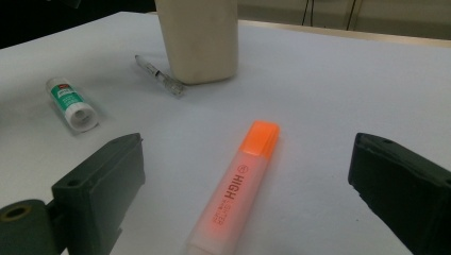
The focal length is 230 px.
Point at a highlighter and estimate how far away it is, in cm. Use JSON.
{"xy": [218, 227], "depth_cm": 12.7}
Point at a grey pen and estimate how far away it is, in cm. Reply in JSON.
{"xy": [172, 85], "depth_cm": 26.6}
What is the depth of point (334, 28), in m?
1.345
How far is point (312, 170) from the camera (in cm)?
17.0
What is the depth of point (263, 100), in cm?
24.4
